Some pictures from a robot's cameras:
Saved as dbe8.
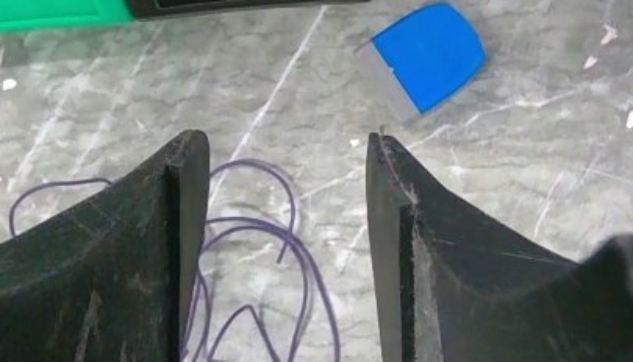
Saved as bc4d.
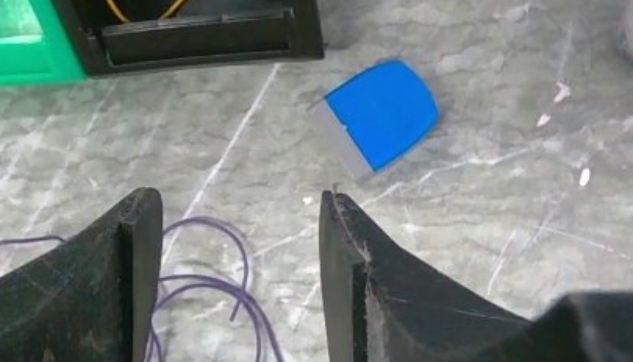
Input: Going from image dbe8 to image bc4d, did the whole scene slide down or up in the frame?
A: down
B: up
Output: A
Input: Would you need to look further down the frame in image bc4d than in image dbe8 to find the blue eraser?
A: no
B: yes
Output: B
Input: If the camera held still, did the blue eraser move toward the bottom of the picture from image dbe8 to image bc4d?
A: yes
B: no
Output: A
